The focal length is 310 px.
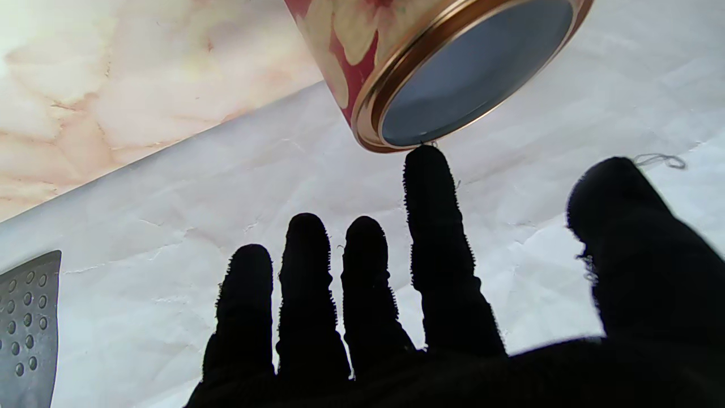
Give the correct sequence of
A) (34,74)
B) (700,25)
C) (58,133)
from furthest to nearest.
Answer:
(700,25) > (58,133) > (34,74)

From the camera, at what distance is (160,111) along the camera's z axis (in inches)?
10.84

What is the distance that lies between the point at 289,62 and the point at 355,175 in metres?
0.124

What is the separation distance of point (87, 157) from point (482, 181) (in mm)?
378

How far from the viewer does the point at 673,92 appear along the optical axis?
0.302 meters

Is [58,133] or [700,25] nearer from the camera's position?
[58,133]

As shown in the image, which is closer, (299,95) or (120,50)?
(120,50)

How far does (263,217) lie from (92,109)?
15.7cm

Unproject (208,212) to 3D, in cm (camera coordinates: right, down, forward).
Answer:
(-15.3, 1.1, 29.5)

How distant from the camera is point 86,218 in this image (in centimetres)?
30.4

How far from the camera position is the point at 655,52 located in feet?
1.024

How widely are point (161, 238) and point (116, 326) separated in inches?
3.20

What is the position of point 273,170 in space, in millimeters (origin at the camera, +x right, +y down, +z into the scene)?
(-91, -29, 299)

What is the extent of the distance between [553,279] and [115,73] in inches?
15.47

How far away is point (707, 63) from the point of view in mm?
304

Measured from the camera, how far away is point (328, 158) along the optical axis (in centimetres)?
30.8

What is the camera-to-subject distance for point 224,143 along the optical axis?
314 millimetres

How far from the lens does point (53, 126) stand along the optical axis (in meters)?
0.238

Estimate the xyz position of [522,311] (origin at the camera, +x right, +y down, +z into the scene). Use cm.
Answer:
(13.3, 9.6, 26.6)

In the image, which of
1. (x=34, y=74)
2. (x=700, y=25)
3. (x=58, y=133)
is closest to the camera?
(x=34, y=74)

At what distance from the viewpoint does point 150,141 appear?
0.986 feet

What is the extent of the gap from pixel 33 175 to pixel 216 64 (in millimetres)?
191
